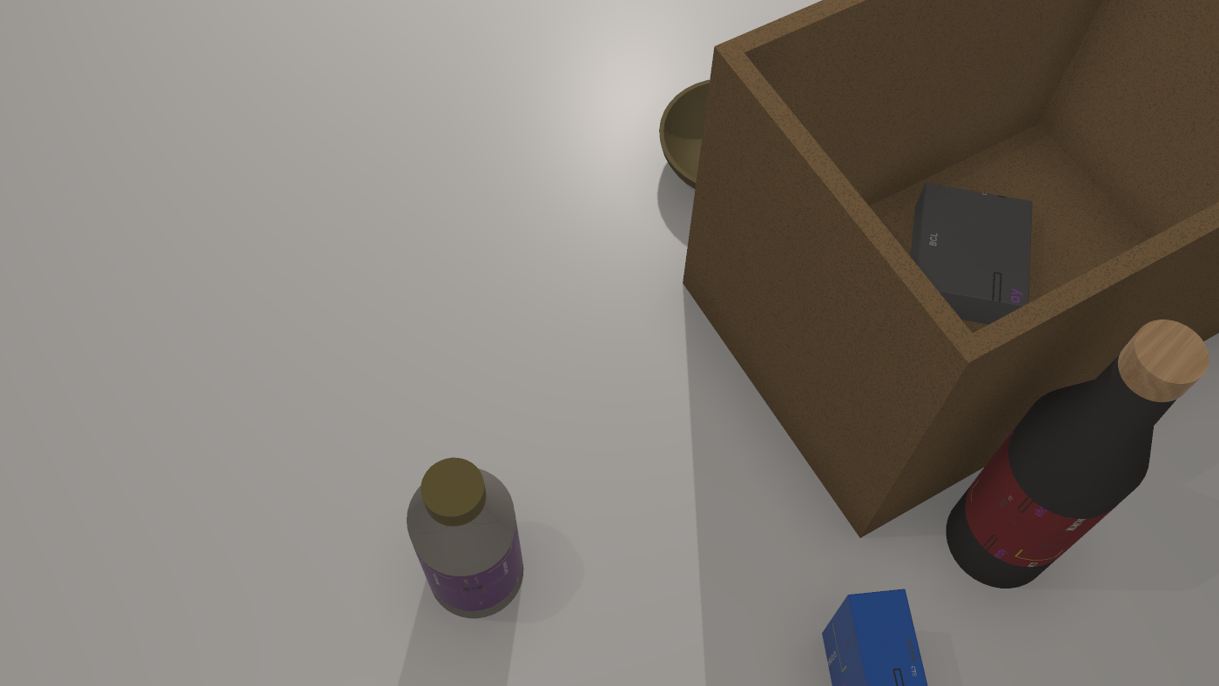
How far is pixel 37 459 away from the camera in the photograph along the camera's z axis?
2.267 feet

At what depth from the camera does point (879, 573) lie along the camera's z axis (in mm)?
665

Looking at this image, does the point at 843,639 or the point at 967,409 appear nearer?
the point at 967,409

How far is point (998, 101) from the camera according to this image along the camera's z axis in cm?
75.7

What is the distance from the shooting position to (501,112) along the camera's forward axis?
2.702 ft

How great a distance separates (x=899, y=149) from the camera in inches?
29.08

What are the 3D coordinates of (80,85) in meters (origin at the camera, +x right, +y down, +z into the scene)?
(-0.380, -0.185, 0.830)

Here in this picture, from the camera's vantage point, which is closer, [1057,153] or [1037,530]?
[1037,530]

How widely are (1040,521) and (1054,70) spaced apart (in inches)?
13.33

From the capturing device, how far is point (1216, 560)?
67.1 cm

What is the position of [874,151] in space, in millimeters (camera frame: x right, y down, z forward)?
(166, -120, 723)

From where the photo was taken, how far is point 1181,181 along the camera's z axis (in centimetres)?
72.5

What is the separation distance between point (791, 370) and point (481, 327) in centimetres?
20.4

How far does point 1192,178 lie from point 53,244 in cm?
73.2

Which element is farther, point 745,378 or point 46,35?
point 46,35

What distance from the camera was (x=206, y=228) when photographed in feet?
2.53

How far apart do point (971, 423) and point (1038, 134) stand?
12.87 inches
